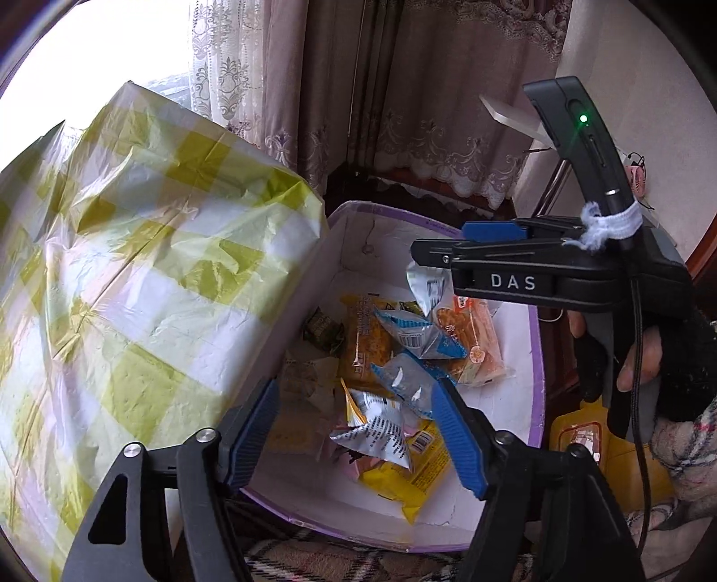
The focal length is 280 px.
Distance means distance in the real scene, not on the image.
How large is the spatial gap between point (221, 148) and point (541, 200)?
1018 millimetres

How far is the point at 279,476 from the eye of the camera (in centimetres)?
22.5

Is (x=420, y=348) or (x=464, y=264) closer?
(x=464, y=264)

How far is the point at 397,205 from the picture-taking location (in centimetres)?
150.0

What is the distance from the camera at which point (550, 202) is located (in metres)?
0.752

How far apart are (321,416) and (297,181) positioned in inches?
9.59

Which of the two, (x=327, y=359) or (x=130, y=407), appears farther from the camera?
(x=327, y=359)

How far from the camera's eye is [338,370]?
0.290 meters

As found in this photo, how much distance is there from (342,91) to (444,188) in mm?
832

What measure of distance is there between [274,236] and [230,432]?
17.7 centimetres

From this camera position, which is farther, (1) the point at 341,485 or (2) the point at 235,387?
(1) the point at 341,485

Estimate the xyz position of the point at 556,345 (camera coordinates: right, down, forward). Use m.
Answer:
(0.895, 0.159, 0.969)

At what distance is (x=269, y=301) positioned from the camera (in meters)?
0.187

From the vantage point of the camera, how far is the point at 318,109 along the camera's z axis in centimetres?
74.7

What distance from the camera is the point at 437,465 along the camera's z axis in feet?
0.714

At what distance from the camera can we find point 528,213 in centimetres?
115.5

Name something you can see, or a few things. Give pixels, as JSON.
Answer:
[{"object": "yellow bag", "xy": [591, 447]}]

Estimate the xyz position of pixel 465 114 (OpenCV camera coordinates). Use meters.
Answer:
(0.552, -0.956, 1.026)
